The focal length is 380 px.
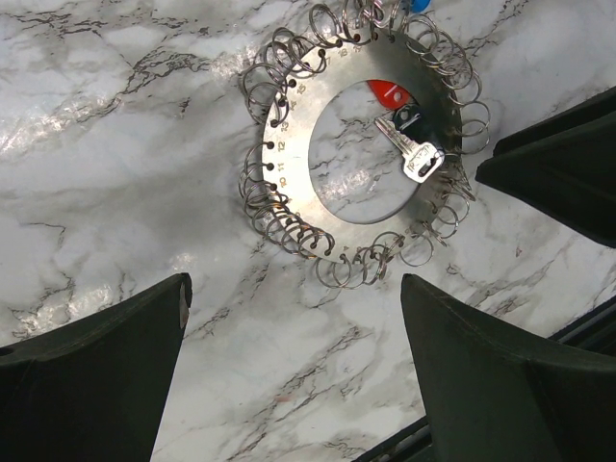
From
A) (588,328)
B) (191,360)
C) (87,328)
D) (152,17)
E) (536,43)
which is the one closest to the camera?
(87,328)

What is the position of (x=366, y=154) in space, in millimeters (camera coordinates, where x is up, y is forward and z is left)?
(50, 232, -34)

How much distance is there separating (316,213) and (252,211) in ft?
0.13

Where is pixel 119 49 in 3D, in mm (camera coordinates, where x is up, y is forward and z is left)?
(85, 170, 87)

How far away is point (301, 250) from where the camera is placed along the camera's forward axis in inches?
9.16

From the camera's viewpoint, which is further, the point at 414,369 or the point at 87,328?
the point at 414,369

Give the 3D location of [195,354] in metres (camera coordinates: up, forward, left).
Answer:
(-0.071, 0.224, 0.069)

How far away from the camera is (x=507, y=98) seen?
263 millimetres

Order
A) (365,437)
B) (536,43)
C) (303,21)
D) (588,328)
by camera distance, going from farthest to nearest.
(588,328) > (365,437) > (536,43) > (303,21)

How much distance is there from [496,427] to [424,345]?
0.151 feet

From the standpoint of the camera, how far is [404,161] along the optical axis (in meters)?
0.24

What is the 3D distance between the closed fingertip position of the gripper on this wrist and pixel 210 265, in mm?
82

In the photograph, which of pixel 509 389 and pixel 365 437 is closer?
pixel 509 389

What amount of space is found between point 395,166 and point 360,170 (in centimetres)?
2.5

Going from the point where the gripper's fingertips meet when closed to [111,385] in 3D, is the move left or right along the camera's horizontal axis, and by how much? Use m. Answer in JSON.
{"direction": "left", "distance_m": 0.042}

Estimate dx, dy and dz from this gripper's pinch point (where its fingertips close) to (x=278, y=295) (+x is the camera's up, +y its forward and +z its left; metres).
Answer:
(-0.018, 0.086, 0.013)

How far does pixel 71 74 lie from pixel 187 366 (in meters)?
0.16

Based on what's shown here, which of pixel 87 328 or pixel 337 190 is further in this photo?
pixel 337 190

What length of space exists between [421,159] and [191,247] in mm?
153

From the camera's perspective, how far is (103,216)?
0.19 meters

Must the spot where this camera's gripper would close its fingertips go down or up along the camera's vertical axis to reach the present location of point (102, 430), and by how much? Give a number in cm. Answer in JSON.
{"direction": "down", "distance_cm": 2.7}

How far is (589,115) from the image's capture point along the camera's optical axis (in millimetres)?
204

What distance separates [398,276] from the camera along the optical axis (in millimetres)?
268

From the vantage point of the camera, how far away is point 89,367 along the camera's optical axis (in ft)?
0.27

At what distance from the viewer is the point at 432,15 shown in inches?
8.84

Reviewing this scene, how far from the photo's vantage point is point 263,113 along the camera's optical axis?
202 millimetres

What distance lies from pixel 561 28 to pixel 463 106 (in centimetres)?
10.0
